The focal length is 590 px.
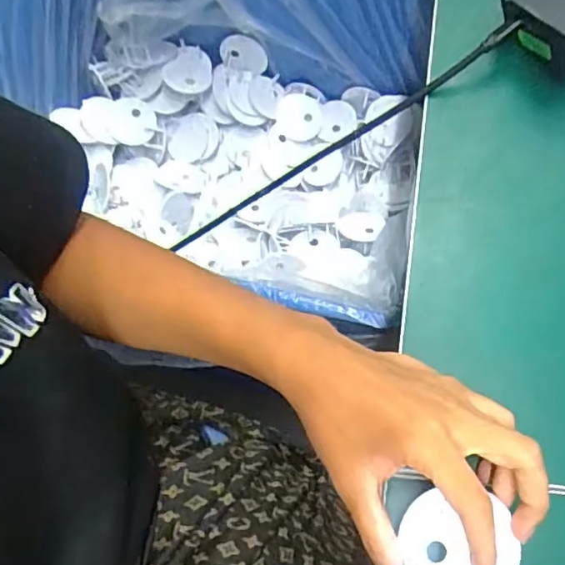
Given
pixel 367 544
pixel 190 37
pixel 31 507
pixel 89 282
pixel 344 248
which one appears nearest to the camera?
pixel 367 544

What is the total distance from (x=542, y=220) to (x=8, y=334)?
322mm

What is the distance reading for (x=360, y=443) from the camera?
0.945ft

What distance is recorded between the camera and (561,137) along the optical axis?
15.53 inches

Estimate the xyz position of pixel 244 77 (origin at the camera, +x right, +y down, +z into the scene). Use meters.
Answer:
(-0.043, -0.268, 0.846)

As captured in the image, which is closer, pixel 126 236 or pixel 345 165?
pixel 126 236

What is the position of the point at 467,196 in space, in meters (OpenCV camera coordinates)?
(0.126, -0.057, 0.392)

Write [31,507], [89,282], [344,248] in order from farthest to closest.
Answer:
[344,248]
[89,282]
[31,507]

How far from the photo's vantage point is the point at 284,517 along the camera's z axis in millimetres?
482

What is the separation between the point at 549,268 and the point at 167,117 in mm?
612

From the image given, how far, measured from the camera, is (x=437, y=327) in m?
0.361

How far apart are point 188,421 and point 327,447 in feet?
0.830

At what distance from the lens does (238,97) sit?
0.838 m

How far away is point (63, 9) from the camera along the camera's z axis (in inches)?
31.53

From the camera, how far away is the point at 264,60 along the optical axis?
0.809 metres

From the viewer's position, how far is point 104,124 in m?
0.839

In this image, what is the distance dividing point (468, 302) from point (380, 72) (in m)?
0.478

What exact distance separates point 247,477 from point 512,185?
0.317m

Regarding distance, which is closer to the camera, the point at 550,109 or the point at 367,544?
the point at 367,544

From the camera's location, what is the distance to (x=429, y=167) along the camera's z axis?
1.309 feet

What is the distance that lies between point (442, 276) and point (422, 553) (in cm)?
17.3

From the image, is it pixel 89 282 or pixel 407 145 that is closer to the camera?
pixel 89 282

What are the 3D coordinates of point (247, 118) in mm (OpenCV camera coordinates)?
(-39, -214, 840)
